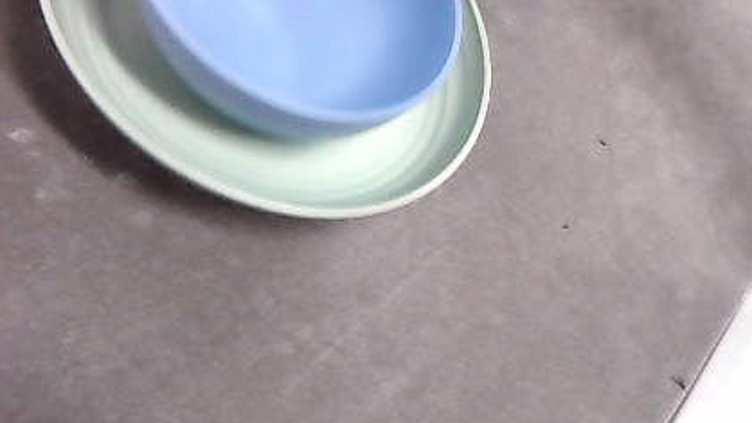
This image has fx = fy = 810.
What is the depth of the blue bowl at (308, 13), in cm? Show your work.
Physical size ≈ 14.6 cm
Edges: (144, 18), (459, 18)
Size in pixels = 459 − 144 = 315 px
Depth = focal length × physical size ÷ size in pixels = 810 × 14.6 ÷ 315 = 37.5 cm
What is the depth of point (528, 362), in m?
0.402
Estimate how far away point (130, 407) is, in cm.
31.0
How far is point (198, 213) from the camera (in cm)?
36.0
